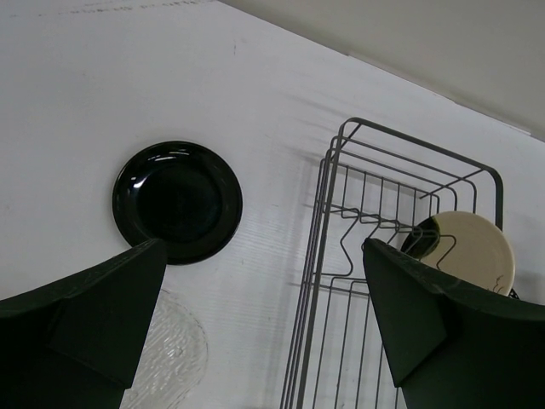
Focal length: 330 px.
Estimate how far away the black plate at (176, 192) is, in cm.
38.4
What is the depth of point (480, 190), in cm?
58.5
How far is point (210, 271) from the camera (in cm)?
41.1
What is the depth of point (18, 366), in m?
0.066
